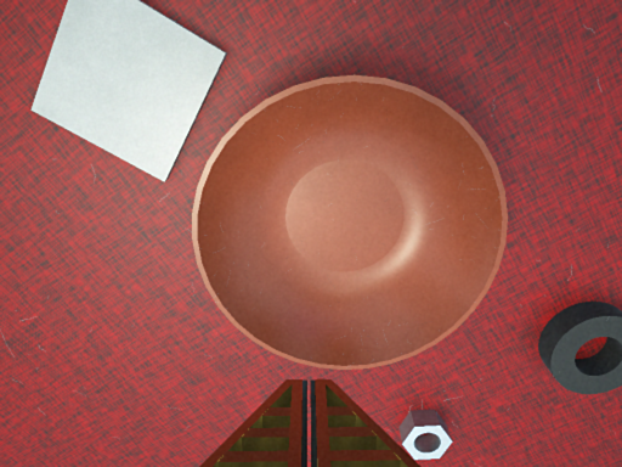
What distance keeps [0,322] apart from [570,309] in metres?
0.40

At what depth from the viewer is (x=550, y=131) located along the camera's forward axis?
26.8 centimetres

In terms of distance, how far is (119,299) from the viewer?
315mm

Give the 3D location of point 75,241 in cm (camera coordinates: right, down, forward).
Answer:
(-15.7, 0.5, 30.0)

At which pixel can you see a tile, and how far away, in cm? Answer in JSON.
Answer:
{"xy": [128, 80], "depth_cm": 25.5}

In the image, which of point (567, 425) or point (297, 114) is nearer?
point (297, 114)

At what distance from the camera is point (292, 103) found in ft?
0.76

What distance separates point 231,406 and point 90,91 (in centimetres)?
24.3

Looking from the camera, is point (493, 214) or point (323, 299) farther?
point (323, 299)

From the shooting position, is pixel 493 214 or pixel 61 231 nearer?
pixel 493 214

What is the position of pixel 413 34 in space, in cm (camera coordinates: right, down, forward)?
(5.7, -11.1, 25.0)

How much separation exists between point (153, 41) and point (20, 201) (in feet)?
0.46

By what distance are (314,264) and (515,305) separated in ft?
0.47

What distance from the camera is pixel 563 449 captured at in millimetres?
358

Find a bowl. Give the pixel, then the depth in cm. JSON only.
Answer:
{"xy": [349, 223], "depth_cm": 28.7}

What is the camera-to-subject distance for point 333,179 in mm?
277

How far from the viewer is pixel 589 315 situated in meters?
0.29

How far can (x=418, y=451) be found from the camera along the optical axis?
13.35 inches

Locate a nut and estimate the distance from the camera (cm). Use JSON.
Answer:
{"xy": [427, 442], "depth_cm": 34.9}

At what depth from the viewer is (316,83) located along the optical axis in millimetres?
220
